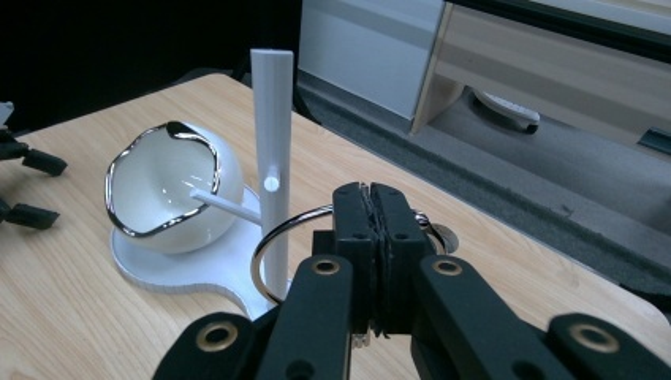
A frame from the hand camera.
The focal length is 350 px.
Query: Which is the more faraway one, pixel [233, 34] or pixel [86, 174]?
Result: Pixel [233, 34].
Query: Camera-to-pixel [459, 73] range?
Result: 141.9 centimeters.
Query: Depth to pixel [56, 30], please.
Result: 109.9 centimeters.
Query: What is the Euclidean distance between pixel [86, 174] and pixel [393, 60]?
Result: 135.2 centimeters.
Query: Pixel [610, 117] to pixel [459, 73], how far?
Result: 54.9 centimeters.
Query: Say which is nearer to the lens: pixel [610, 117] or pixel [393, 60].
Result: Pixel [610, 117].
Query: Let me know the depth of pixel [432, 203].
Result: 47.9 centimeters.
